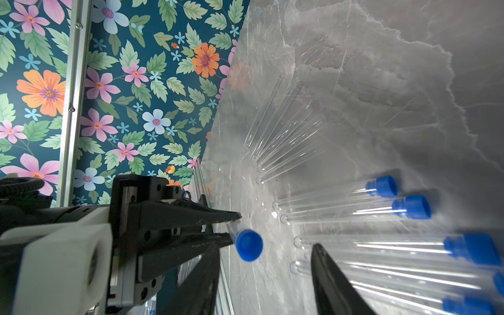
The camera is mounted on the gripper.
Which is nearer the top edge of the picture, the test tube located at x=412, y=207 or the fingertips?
the test tube located at x=412, y=207
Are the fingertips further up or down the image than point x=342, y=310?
up
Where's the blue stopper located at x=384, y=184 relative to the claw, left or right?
right
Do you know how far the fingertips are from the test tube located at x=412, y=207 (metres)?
0.12 metres
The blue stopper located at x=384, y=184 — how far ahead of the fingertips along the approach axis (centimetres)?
6 centimetres
